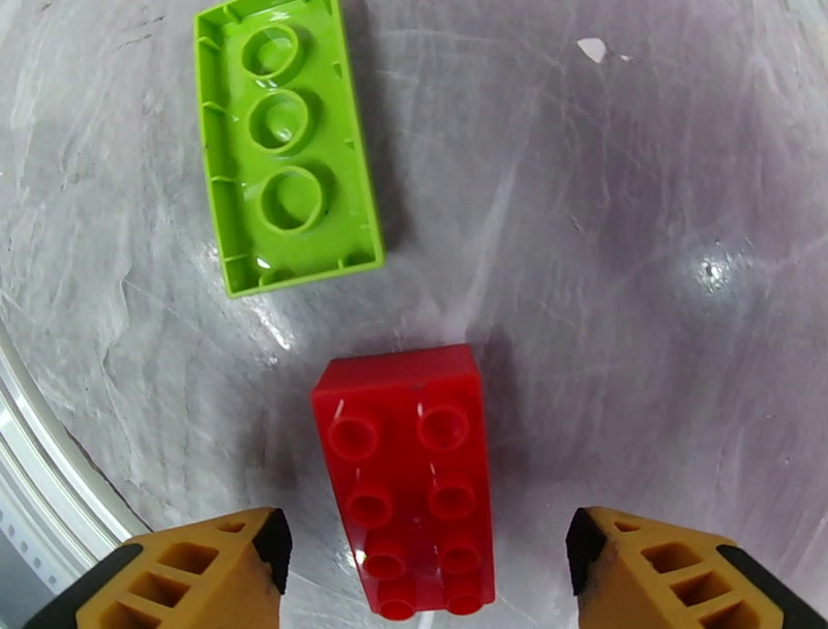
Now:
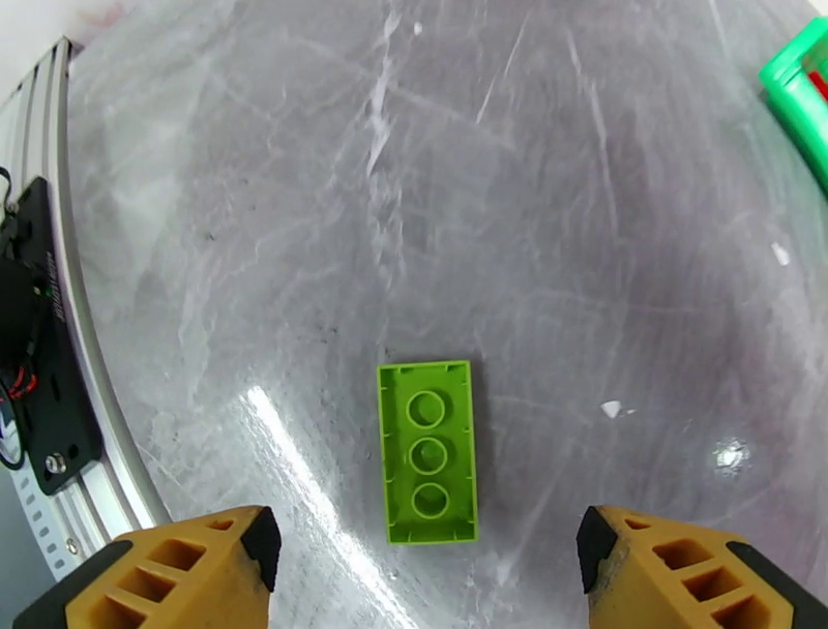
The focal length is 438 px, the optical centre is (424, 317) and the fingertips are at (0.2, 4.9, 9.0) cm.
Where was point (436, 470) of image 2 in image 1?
[292, 141]
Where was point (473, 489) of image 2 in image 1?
[359, 163]
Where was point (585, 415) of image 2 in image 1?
[551, 54]
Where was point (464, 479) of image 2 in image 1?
[341, 146]
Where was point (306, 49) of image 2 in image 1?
out of view
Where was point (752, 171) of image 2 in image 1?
out of view
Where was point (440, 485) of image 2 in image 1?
[303, 168]
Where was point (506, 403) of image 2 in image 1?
[412, 39]
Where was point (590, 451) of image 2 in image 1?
[572, 110]
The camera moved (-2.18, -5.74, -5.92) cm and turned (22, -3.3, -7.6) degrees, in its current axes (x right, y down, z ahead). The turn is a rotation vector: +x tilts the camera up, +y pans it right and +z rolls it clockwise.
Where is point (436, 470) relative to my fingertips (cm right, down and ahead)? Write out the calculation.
Same point in image 1: (292, 141)
Lens distortion: too large to triangulate
Depth: about 14.1 cm
Right of the camera: about 0.4 cm
Down from the camera: about 5.2 cm
From the fingertips = (right, down, depth) - fingertips = (0.4, 5.2, 14.1) - (0.2, 4.9, 9.0) = (0.2, 0.3, 5.1) cm
Is that point where the fingertips would close? no
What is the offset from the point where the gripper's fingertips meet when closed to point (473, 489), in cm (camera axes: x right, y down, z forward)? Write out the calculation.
Same point in image 1: (359, 163)
Lens distortion: too large to triangulate
Depth: about 13.8 cm
Right of the camera: about 1.7 cm
Down from the camera: about 5.8 cm
From the fingertips = (right, down, depth) - fingertips = (1.7, 5.8, 13.8) - (0.2, 4.9, 9.0) = (1.5, 0.9, 4.8) cm
Is that point where the fingertips would close? no
